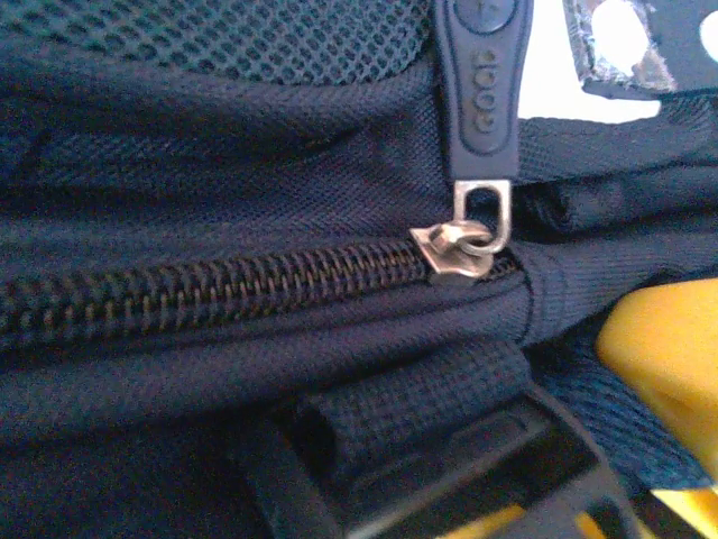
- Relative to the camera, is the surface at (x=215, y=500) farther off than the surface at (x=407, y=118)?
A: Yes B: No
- B
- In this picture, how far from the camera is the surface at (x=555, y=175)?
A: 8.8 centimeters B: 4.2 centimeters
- A
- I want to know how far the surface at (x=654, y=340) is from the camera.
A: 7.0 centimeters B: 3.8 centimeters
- A
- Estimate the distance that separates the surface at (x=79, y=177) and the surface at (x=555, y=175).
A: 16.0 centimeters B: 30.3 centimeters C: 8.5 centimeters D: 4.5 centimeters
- C
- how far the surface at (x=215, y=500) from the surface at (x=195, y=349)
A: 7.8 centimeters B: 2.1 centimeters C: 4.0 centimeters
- B
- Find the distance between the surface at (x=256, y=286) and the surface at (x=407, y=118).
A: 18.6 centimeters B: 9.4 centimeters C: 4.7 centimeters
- C
